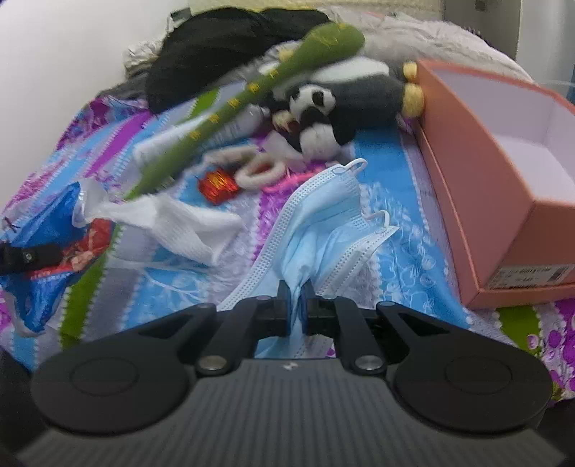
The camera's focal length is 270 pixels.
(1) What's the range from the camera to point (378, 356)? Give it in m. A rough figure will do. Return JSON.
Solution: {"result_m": 0.06}
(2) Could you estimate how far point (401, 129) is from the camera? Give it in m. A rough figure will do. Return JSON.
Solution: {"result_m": 0.39}
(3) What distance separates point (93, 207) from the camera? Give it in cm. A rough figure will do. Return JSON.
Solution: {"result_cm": 19}
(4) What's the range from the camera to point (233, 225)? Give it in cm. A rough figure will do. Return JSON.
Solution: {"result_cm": 27}
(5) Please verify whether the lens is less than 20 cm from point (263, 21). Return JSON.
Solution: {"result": false}
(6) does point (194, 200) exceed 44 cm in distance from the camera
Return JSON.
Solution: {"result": false}
